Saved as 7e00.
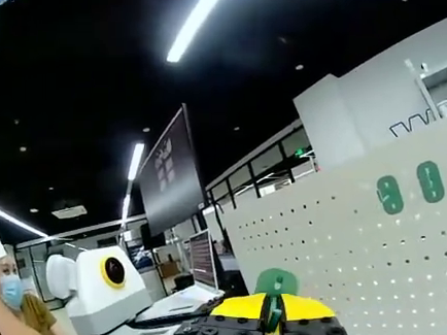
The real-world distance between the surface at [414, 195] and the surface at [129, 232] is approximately 6.50 meters.
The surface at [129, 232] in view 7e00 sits 5.67 meters from the camera.
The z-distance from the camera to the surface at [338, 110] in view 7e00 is 2.43 meters.
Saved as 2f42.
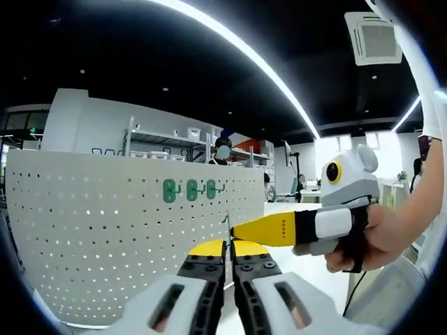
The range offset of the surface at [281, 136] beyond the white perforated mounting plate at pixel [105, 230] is 4.93 meters.
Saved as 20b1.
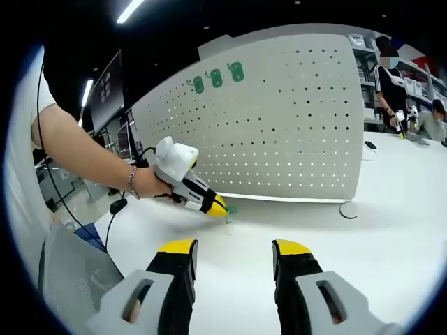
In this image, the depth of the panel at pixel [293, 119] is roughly 0.26 meters.
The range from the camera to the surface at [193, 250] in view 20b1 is 0.09 meters.
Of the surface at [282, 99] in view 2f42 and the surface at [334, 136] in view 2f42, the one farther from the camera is the surface at [334, 136] in view 2f42.
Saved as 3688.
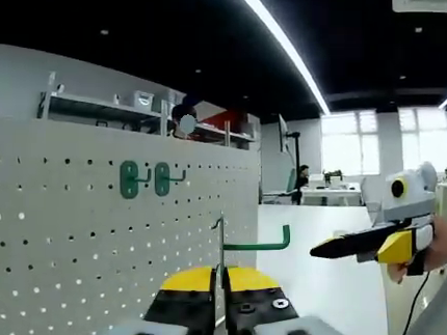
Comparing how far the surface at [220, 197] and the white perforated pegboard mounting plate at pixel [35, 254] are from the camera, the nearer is the white perforated pegboard mounting plate at pixel [35, 254].
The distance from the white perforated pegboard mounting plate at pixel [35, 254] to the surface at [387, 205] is 0.42 meters.
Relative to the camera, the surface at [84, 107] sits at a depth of 2.00 meters.
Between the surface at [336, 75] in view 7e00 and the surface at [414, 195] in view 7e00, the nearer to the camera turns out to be the surface at [414, 195] in view 7e00.
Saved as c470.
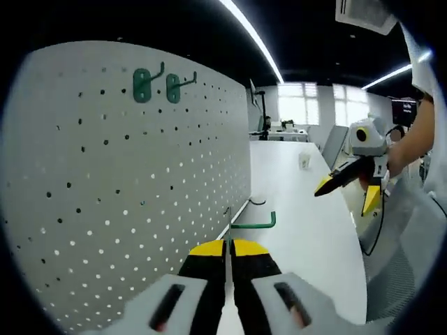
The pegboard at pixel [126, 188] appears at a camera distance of 0.13 meters.
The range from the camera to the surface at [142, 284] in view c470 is 0.14 meters.
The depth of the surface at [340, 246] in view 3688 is 0.23 meters.
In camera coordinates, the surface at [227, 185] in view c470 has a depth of 0.35 meters.
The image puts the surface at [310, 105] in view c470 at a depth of 4.58 meters.
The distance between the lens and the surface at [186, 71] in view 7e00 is 2.32 meters.
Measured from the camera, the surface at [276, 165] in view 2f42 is 5.33 meters away.
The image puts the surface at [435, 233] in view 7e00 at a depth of 0.14 meters.
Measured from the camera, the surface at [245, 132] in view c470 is 0.42 meters away.
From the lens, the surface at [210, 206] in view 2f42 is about 0.33 meters away.
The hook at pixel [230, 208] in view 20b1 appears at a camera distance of 0.32 meters.
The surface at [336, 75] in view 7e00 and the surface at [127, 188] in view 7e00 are 4.67 meters apart.
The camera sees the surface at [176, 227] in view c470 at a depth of 0.21 meters.
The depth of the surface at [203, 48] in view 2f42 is 1.51 meters.
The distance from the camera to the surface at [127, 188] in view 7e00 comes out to 4.70 meters.
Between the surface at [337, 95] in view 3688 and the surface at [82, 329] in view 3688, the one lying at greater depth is the surface at [337, 95] in view 3688.
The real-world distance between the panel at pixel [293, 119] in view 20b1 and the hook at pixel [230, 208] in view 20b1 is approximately 0.23 meters.
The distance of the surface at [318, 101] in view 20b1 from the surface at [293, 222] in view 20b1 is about 0.25 meters.
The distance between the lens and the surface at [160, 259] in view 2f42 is 0.23 meters.
